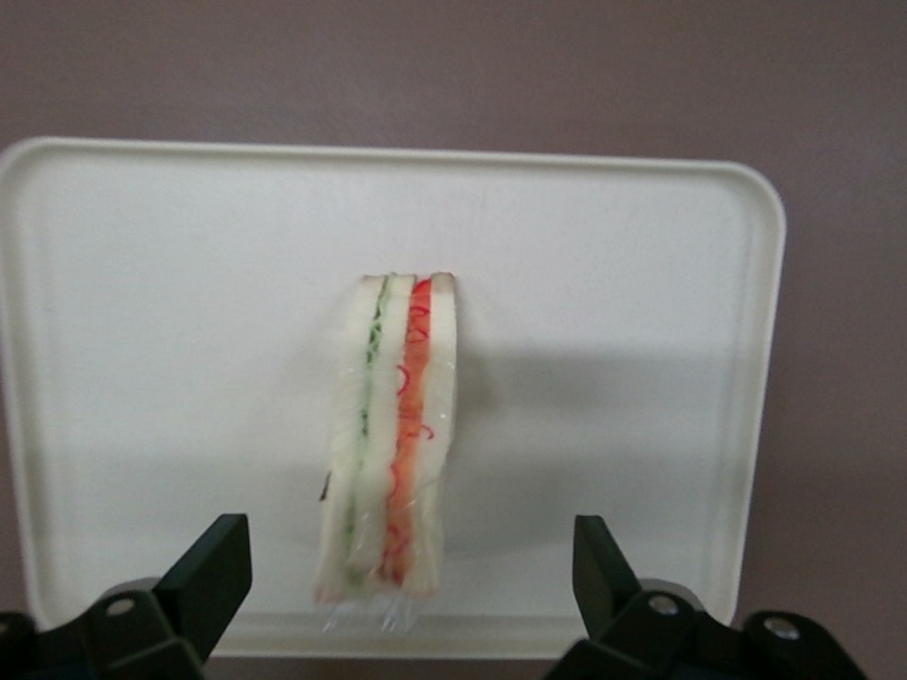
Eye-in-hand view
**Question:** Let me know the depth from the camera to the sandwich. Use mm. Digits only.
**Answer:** 213

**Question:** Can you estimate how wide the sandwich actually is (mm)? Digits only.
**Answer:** 47

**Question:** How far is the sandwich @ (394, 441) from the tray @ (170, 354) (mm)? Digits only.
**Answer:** 139

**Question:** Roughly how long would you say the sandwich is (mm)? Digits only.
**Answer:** 143

